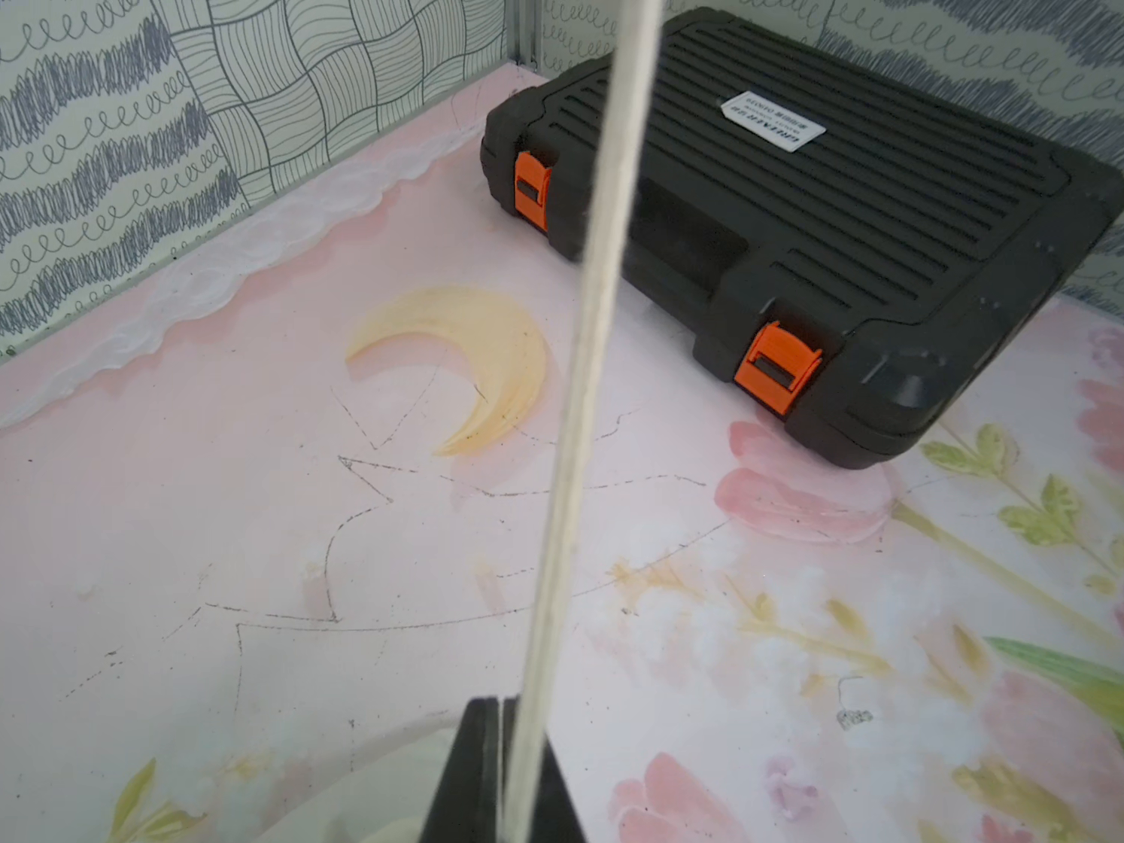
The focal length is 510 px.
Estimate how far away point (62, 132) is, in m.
0.376
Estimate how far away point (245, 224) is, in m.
0.470
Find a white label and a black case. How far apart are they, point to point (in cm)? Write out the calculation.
White label: at (763, 117), depth ≈ 37.8 cm
Black case: at (898, 239), depth ≈ 30.5 cm
Difference across the image ≈ 12.1 cm
Depth difference = 37.8 - 30.5 = 7.3 cm
Straight-line distance = sqrt(difference across the image^2 + depth difference^2) = sqrt(12.1^2 + 7.3^2) = 14.1 cm
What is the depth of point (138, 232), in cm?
44.9
